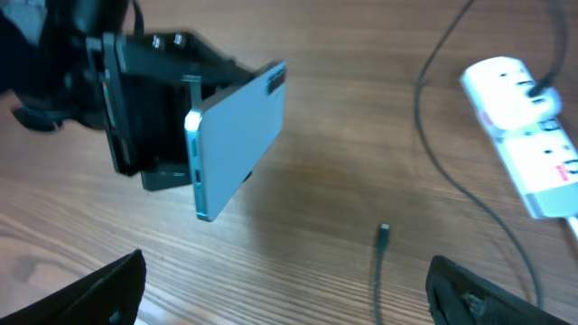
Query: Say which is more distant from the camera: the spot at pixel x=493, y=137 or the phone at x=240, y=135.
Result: The spot at pixel x=493, y=137
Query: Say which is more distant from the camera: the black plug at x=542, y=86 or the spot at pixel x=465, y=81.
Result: The spot at pixel x=465, y=81
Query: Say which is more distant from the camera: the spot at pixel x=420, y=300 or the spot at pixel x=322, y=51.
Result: The spot at pixel x=322, y=51
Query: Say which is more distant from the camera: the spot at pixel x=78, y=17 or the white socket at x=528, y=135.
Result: The white socket at x=528, y=135
